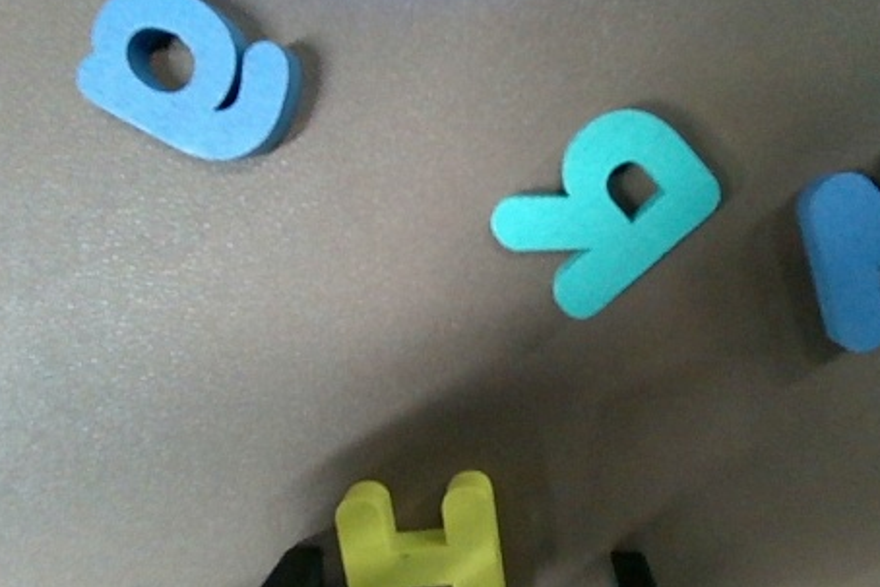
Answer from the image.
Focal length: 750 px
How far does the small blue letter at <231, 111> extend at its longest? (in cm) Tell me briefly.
Roughly 3.4 cm at its longest.
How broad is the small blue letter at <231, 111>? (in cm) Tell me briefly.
Probably around 2.2 cm.
